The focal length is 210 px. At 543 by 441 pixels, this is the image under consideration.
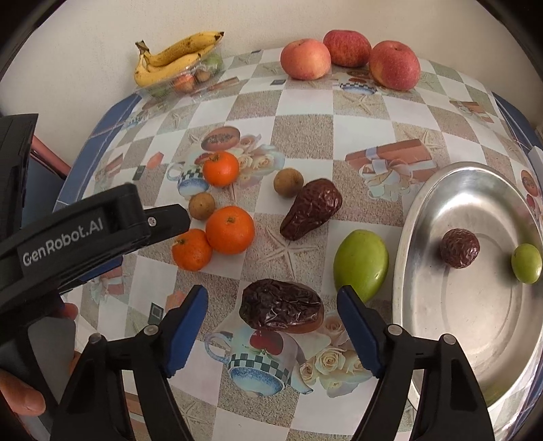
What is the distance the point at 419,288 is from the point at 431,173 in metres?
0.112

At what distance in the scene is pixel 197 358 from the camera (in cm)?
14.5

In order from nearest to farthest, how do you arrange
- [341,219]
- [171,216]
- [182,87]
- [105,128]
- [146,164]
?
[171,216]
[341,219]
[146,164]
[182,87]
[105,128]

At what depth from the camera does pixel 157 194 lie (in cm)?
22.8

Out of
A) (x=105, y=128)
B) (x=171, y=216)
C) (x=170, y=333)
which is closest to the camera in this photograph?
(x=170, y=333)

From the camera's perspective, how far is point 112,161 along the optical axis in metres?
0.298

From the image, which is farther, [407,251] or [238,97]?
[238,97]

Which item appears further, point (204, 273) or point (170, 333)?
point (204, 273)

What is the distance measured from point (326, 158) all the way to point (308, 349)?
168 mm

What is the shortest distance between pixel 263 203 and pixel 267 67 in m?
0.277

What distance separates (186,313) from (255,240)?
0.330 feet

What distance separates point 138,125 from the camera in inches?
12.70

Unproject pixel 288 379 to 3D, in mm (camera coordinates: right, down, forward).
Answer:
(13, 121, 125)

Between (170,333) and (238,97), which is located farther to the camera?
(238,97)

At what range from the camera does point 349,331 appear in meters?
0.088

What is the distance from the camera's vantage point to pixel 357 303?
0.089m

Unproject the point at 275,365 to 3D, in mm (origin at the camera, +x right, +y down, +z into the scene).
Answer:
(3, 110, 131)

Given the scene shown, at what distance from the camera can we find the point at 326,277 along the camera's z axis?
152mm

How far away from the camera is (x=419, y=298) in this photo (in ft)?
0.411

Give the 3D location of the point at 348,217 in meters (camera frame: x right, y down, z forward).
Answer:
(0.064, -0.003, 0.166)

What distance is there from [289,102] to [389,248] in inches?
7.86

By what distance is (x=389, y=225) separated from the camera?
0.508ft

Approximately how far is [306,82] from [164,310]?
1.087 ft
